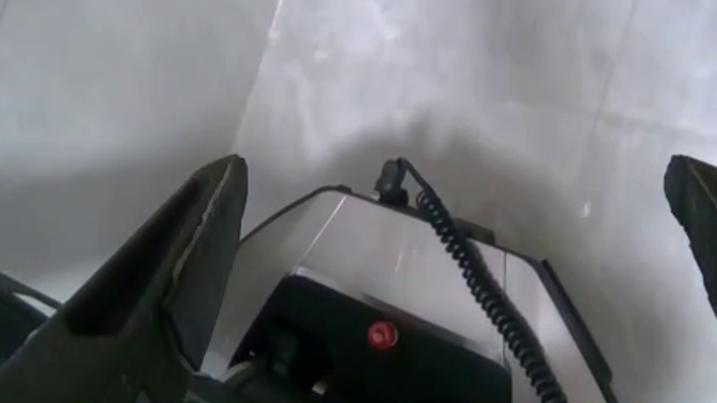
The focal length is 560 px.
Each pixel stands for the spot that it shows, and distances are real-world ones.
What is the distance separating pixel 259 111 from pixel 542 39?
49.5 centimetres

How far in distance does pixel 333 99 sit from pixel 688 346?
2.030 ft

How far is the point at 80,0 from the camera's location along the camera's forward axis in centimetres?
69.8

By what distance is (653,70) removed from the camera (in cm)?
67.4

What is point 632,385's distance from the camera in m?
0.663

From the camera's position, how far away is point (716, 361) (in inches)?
24.49

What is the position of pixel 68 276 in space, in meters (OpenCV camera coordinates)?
(-0.405, 0.105, 0.839)

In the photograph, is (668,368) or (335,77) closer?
(668,368)

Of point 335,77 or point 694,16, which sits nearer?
point 694,16

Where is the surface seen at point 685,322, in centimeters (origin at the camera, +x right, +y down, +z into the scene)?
(39.7, 14.7, 63.8)

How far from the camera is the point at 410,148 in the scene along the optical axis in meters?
0.833

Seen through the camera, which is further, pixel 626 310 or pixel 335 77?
pixel 335 77

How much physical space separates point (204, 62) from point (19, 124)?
271mm

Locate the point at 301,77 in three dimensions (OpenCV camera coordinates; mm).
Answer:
(-92, -209, 944)

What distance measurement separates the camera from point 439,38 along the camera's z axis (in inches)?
32.42

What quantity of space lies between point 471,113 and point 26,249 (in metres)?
0.621

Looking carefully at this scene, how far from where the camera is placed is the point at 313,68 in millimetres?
933

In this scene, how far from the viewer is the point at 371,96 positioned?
0.875 m

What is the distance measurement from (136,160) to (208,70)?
0.174 metres

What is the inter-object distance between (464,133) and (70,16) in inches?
20.46

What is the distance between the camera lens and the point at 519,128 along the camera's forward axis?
0.754 metres
